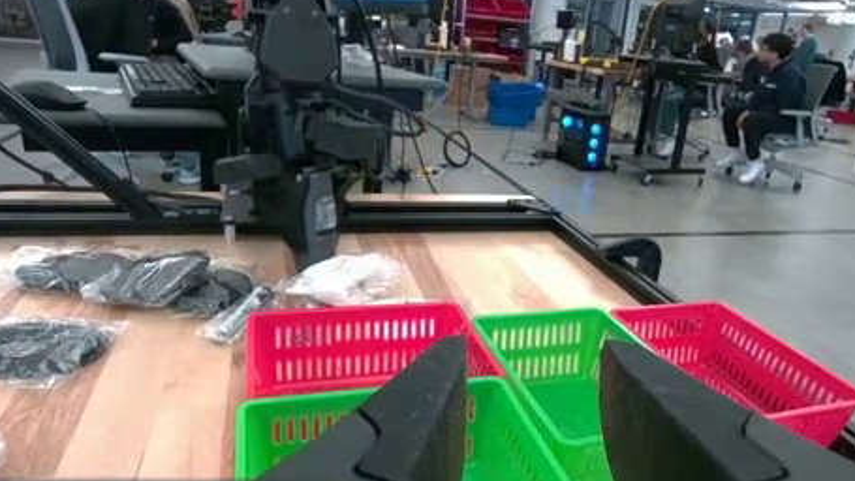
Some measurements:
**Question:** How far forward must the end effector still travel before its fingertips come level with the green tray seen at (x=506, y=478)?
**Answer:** To be level with the green tray seen at (x=506, y=478), the gripper must still advance 19.0 centimeters.

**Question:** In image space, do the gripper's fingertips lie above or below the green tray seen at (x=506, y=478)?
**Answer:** The gripper's fingertips appear above the green tray seen at (x=506, y=478) in the photo.

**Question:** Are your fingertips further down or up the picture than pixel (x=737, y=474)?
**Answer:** The fingertips are further up in the picture.

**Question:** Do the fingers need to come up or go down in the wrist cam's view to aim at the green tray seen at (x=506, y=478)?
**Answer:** In the wrist camera frame, the gripper points at the green tray seen at (x=506, y=478) by going down.

